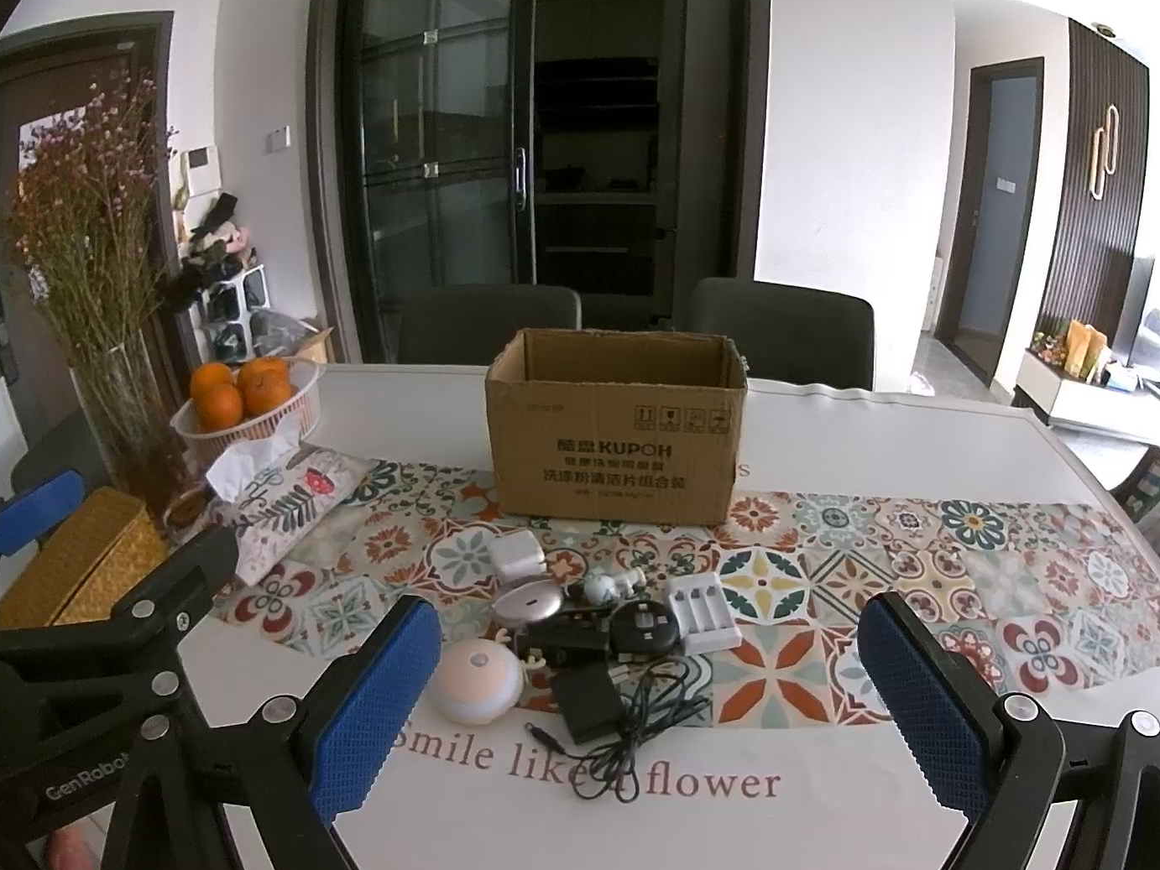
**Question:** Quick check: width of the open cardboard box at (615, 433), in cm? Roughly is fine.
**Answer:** 22

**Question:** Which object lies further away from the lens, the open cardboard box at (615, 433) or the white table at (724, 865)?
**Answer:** open cardboard box

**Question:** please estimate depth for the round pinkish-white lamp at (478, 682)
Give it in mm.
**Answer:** 321

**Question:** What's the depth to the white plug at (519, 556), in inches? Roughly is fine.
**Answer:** 17

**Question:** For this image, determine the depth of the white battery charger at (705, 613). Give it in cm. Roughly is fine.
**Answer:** 41

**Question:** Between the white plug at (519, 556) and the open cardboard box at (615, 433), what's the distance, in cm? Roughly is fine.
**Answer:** 14

